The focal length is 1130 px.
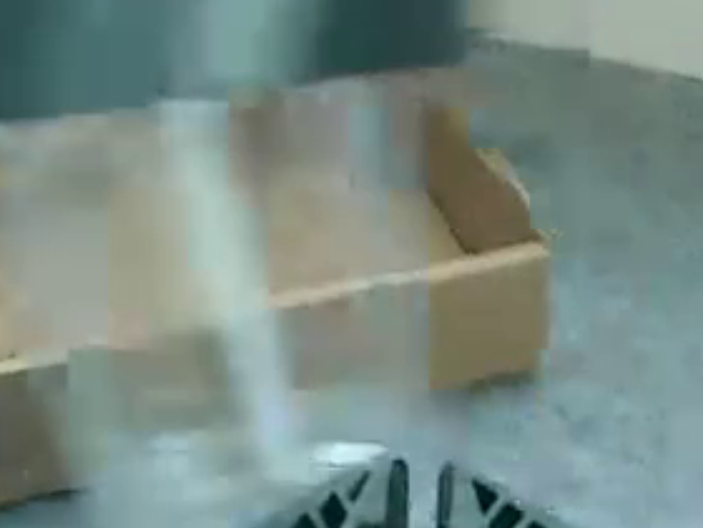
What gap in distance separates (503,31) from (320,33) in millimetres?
408

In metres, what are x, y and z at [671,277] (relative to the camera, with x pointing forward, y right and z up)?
(0.310, 0.090, -0.004)

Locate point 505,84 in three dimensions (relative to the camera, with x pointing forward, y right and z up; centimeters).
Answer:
(41.5, 5.7, 6.7)

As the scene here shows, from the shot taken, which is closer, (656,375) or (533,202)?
(656,375)

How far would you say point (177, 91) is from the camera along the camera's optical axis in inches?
3.53

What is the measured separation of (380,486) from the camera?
4.78 inches

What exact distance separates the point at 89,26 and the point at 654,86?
1.137ft

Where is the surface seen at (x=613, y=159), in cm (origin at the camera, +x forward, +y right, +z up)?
(36.4, 8.6, 3.4)

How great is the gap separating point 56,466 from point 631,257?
16.3 centimetres

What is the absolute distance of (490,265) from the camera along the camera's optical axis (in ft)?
0.935

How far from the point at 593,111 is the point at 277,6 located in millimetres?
312

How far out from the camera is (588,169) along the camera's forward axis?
0.361 metres

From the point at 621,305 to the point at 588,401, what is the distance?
1.57 inches

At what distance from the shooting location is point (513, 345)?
11.51 inches

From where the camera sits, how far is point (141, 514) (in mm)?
262

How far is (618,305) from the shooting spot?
30.3cm

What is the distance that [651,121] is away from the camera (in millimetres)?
382

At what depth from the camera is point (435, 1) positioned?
10.7 centimetres

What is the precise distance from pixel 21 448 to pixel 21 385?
0.59 inches

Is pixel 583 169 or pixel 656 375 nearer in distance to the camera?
pixel 656 375
